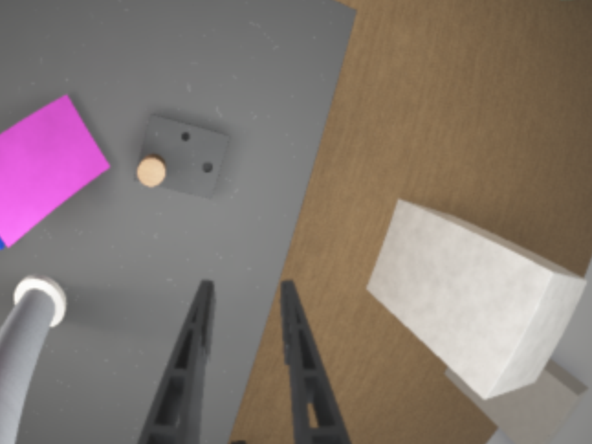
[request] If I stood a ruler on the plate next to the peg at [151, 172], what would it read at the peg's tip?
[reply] 5.5 centimetres
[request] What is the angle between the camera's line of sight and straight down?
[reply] 27°
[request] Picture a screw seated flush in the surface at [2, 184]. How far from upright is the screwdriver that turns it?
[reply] 35°
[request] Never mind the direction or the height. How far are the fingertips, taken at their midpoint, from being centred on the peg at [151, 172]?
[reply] 5.8 centimetres
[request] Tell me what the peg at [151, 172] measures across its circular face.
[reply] 3.4 centimetres
